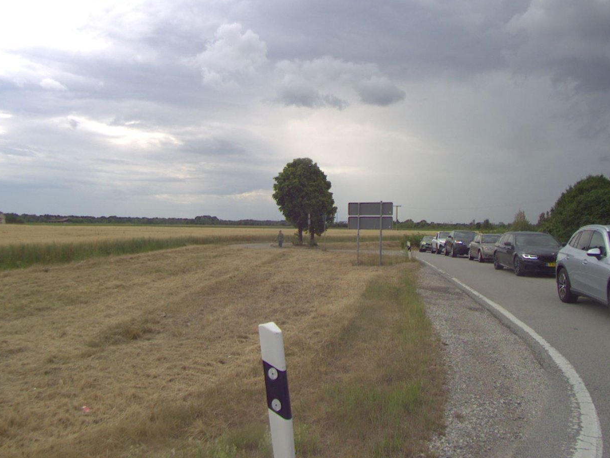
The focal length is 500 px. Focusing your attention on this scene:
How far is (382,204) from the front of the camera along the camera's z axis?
23468 millimetres

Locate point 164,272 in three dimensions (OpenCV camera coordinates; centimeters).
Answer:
(-490, 146, 1707)

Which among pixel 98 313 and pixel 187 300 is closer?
pixel 98 313

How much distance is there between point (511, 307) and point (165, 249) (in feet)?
85.0

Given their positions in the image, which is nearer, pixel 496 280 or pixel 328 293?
pixel 328 293

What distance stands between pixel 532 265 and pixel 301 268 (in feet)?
27.9

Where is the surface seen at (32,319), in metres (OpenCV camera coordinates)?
(-4.74, 1.50, 8.38)

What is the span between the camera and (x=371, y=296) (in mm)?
11875

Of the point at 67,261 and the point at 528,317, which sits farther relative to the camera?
the point at 67,261

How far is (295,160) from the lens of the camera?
1927 inches

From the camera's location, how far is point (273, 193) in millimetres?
48096

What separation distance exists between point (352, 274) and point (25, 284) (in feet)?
34.8

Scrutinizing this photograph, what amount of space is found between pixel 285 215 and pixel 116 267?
1207 inches

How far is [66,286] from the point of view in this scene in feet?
42.5

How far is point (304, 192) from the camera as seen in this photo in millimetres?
46477

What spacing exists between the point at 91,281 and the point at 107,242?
14.6 meters

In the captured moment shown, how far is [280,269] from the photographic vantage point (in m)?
20.1

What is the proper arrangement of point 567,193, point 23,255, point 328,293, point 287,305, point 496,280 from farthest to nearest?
point 567,193, point 23,255, point 496,280, point 328,293, point 287,305

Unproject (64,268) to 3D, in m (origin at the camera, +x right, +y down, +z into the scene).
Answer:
(-8.61, 1.37, 17.36)

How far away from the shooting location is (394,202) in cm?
2371

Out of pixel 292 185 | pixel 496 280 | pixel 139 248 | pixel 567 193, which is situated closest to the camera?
pixel 496 280

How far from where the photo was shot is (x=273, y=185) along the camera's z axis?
48197 mm

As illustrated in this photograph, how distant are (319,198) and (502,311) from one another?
38.2 m
